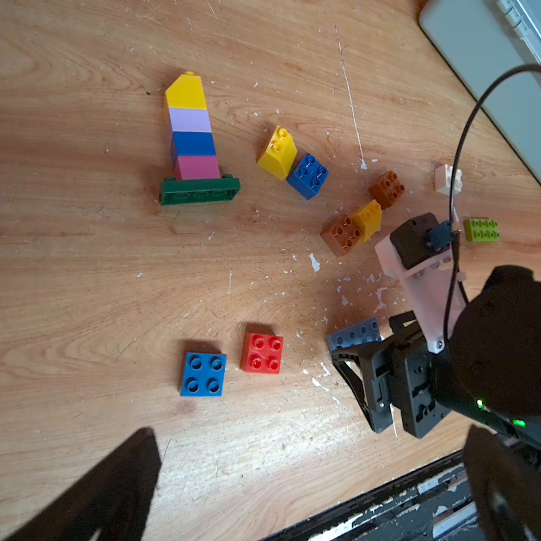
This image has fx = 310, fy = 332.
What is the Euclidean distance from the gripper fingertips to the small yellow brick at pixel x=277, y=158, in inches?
around 10 in

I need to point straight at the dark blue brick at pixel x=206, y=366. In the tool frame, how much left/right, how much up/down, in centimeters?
left 8 cm; down 9 cm

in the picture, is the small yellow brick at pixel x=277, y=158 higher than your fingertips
yes

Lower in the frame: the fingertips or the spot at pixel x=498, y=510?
the spot at pixel x=498, y=510

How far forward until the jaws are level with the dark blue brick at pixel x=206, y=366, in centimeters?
around 13 cm

